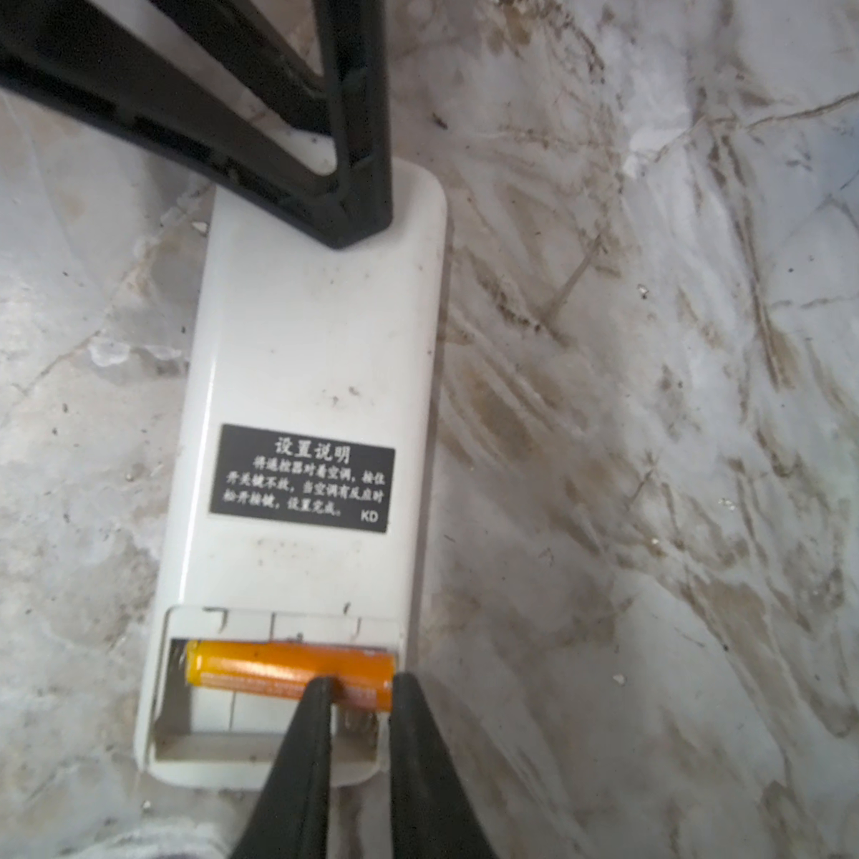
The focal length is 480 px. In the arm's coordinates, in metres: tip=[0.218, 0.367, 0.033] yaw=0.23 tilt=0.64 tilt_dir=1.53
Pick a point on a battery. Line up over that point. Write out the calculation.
Battery: pixel (240, 666)
Going straight down, the gripper lands at: (354, 701)
Error right in the picture: about -0.022 m
Error up in the picture: about 0.006 m
Picture right, in the arm's axes = (cos(yaw), sin(yaw)) = (cos(0.23), sin(0.23)) = (0.974, 0.228)
Picture up, in the arm's axes = (-sin(yaw), cos(yaw)) = (-0.228, 0.974)
Move = error right * picture right + error up * picture up = -0.022 * (0.974, 0.228) + 0.006 * (-0.228, 0.974) = (-0.023, 0.001) m
Target = tip + move = (0.218, 0.367) + (-0.023, 0.001) = (0.195, 0.368) m
Distance to move = sqrt((-0.023)^2 + 0.001^2) = 0.023 m
Lined up before the move (within 0.02 m)? 0.023 >= 0.02, so no
